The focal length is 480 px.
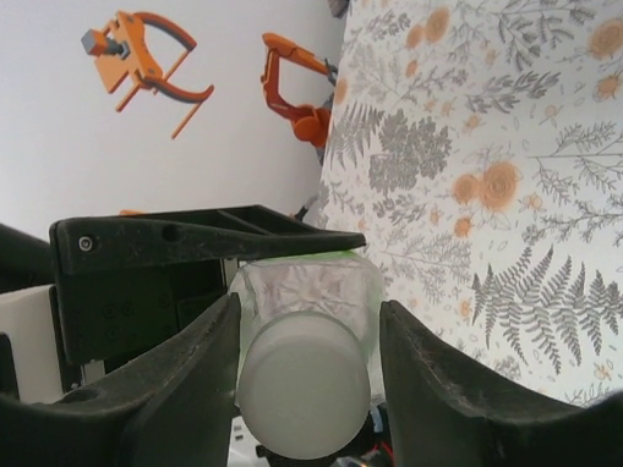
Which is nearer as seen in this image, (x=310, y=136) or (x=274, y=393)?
(x=274, y=393)

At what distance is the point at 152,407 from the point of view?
2.64 inches

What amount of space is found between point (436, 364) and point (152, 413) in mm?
52

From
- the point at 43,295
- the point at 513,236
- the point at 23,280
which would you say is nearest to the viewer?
the point at 43,295

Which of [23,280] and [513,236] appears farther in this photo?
[513,236]

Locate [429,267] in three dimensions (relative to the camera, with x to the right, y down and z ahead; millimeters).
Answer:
(128, 37, 522)

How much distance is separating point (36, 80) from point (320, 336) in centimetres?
68.2

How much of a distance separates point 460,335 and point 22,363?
38.4cm

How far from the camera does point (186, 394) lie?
8.3cm

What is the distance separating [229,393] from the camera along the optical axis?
0.121m

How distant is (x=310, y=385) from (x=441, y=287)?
41.3cm

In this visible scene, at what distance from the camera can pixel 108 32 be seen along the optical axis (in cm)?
67.0

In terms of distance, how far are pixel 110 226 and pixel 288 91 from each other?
651 mm

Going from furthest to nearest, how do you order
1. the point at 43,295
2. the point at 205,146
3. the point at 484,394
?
1. the point at 205,146
2. the point at 43,295
3. the point at 484,394

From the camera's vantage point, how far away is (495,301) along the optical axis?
0.436 meters

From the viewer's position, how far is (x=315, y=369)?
111mm

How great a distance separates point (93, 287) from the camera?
0.667 feet

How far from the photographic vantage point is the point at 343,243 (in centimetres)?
20.6

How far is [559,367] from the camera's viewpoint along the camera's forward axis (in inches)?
14.58

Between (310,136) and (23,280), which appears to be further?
(310,136)

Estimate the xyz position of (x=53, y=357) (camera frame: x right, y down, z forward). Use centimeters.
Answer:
(-11.1, 5.4, 20.6)

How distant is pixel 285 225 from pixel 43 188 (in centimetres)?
55.8

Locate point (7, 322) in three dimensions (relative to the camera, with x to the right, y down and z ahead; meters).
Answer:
(-0.122, 0.036, 0.193)
